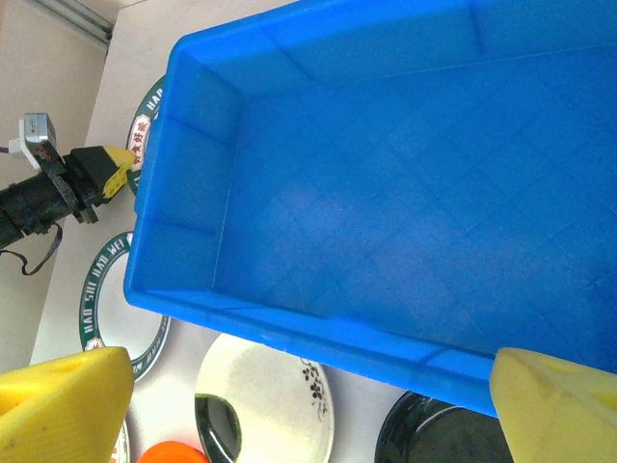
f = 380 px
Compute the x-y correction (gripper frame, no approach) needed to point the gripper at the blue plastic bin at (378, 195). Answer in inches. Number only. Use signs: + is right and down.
2.2, 1.6

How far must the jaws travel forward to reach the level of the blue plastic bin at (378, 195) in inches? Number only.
8.9

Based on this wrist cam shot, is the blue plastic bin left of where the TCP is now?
no

